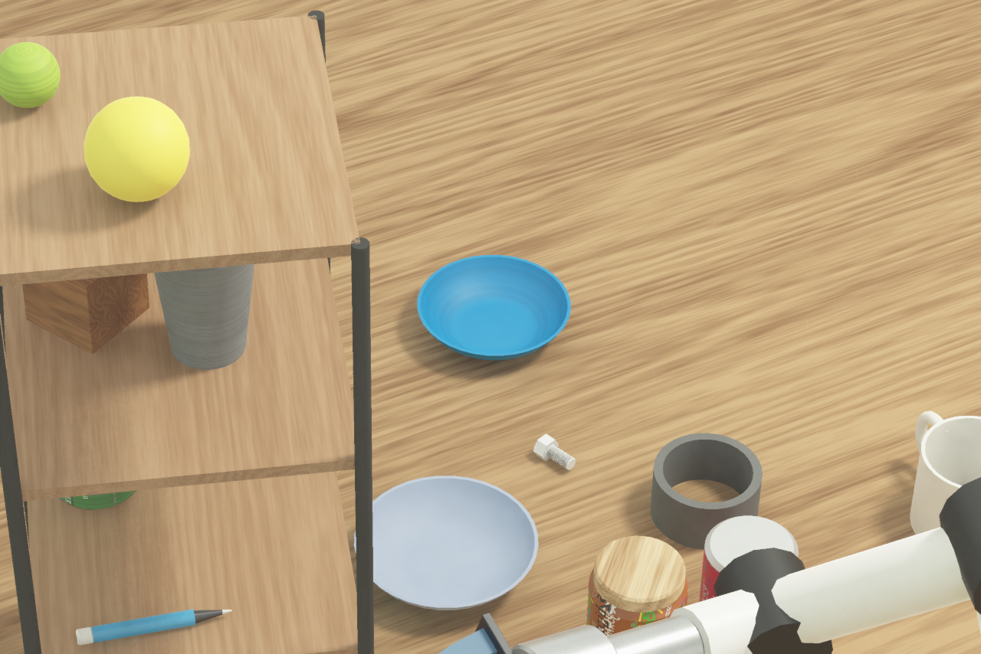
I need to know which of the marker and the bolt is farther from the camera.
Answer: the bolt
What's the grasp width for the roll of tape? A rough figure will do. Don't use digits.
Answer: nine centimetres
between the ball at (28, 75) and the roll of tape which is further from camera
Answer: the roll of tape
